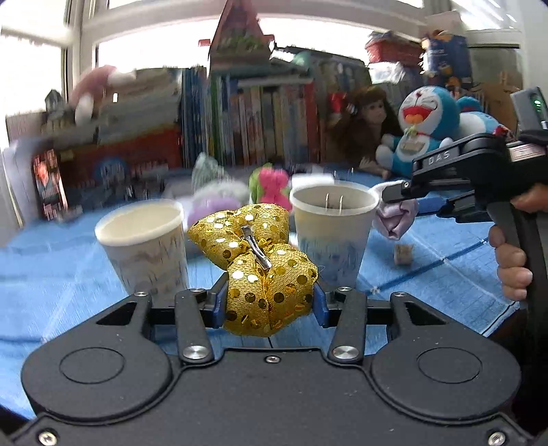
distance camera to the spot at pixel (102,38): 22.1 inches
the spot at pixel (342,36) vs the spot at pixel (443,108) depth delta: 12.4 inches
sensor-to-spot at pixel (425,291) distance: 8.3 inches
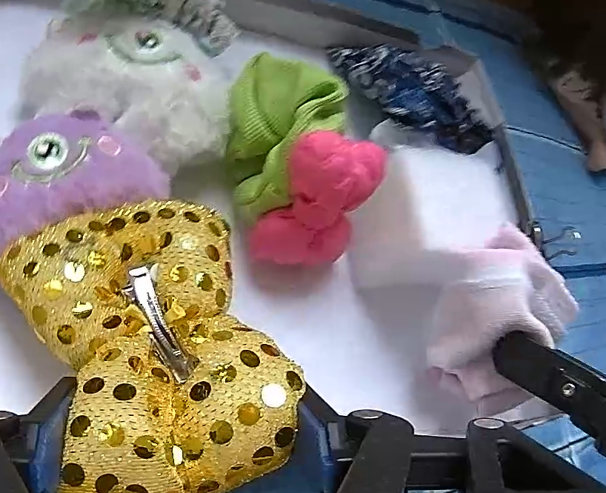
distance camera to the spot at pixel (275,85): 8.6 inches
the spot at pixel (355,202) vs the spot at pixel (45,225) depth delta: 1.6 inches
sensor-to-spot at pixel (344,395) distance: 9.3 inches
